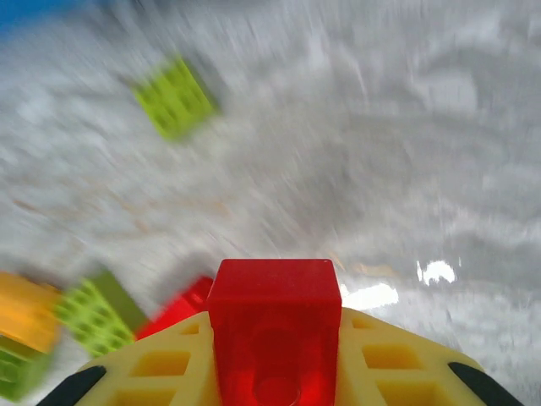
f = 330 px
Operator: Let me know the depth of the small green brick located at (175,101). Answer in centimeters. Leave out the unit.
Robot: 16.6
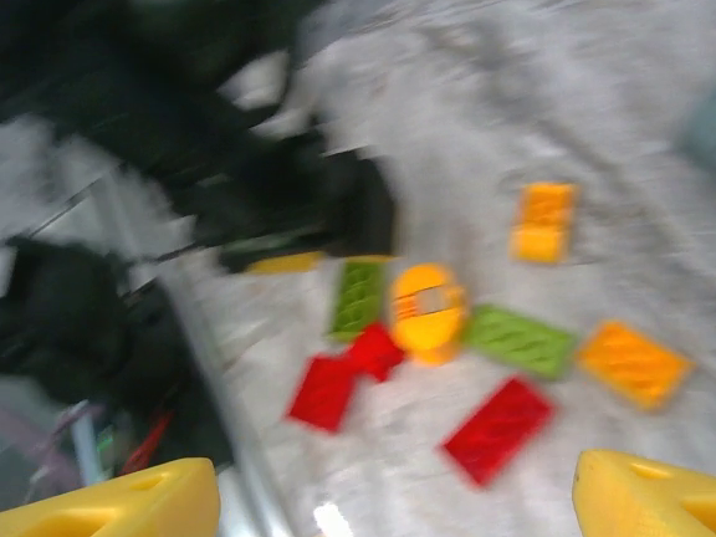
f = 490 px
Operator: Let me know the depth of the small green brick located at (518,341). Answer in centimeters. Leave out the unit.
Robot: 30.8
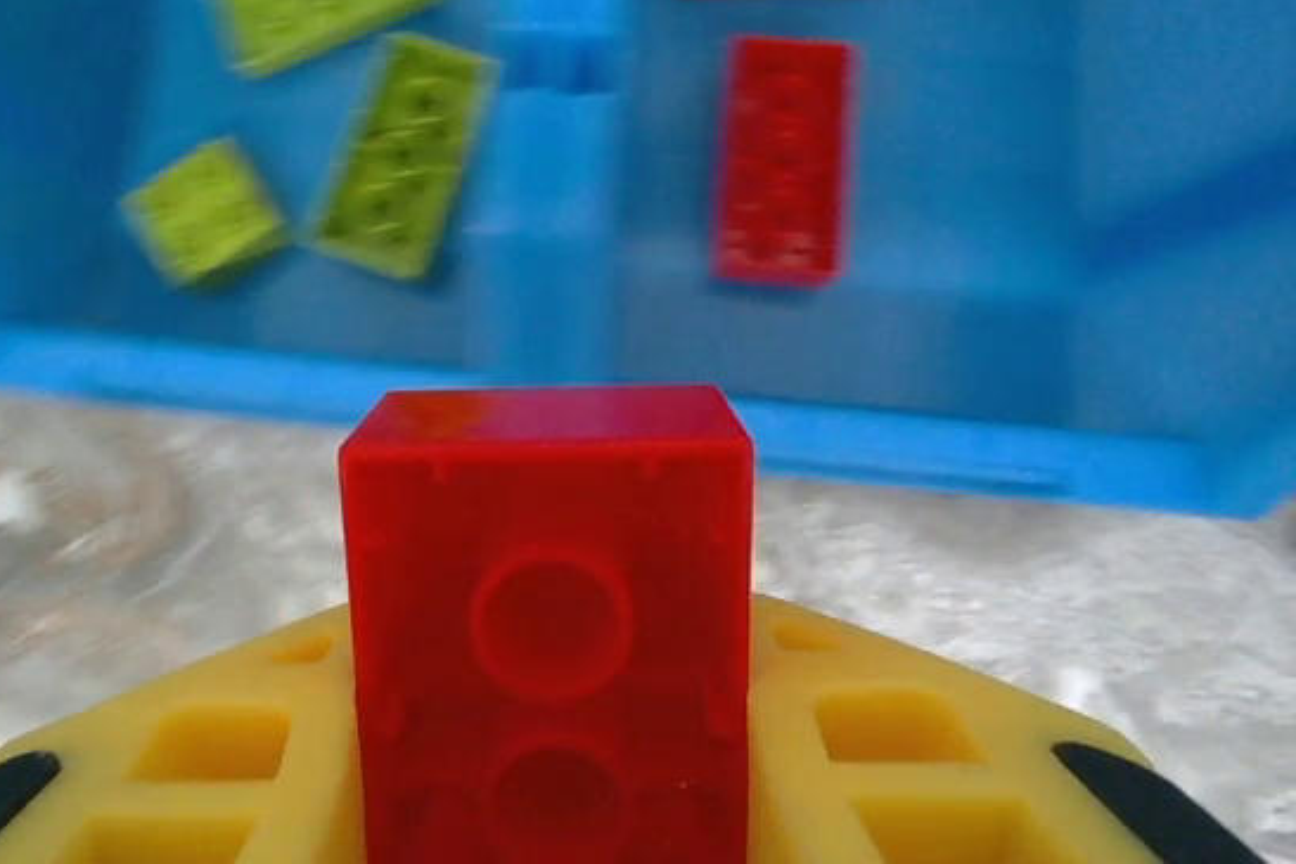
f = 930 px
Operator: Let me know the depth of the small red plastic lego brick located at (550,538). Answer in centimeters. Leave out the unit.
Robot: 6.6
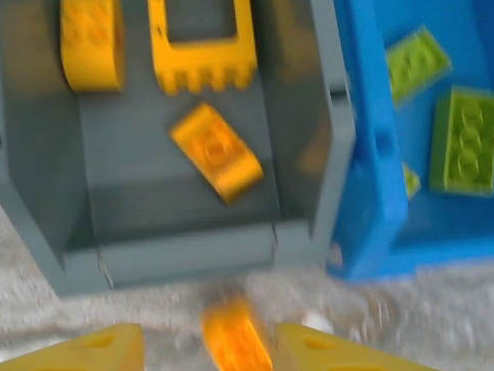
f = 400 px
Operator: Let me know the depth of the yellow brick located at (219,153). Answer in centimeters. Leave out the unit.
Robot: 25.0
